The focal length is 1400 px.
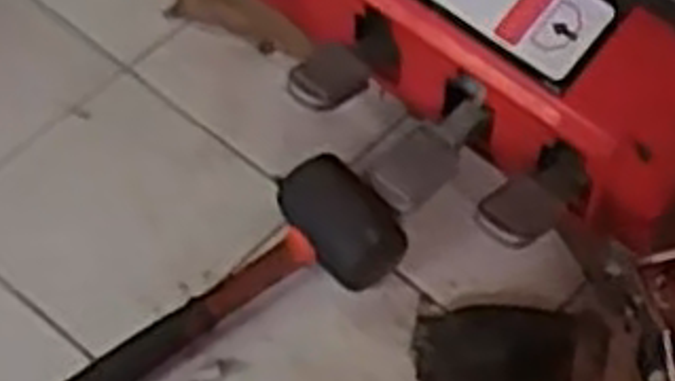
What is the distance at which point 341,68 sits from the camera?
1016 millimetres

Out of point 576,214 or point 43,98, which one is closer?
point 576,214

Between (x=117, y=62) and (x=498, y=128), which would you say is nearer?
(x=498, y=128)

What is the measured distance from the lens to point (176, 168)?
107.6 centimetres

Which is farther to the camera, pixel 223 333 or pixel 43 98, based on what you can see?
pixel 43 98

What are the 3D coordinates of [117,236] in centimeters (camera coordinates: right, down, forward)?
(-16.2, 3.3, 103.5)

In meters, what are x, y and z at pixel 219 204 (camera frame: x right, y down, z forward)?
(-0.089, 0.010, 1.052)

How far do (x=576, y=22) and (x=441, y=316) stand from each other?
10.36 inches

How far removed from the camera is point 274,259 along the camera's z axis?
0.99m

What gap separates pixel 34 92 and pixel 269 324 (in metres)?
0.28

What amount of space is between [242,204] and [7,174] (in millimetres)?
183

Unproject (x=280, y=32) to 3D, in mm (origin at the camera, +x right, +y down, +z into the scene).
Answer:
(-46, -128, 1135)

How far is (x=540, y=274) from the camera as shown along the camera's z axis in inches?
40.20

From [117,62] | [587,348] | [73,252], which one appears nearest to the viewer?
[587,348]

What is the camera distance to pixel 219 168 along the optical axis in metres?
1.08

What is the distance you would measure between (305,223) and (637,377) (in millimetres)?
258

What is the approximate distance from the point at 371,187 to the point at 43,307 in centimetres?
24.6

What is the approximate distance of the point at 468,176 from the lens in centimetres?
103.5

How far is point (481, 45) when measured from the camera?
33.33 inches

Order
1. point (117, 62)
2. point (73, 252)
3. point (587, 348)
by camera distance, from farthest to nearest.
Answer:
point (117, 62) → point (73, 252) → point (587, 348)

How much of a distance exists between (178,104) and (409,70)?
0.616 ft

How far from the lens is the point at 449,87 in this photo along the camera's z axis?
3.405 ft

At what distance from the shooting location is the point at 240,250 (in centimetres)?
102.0
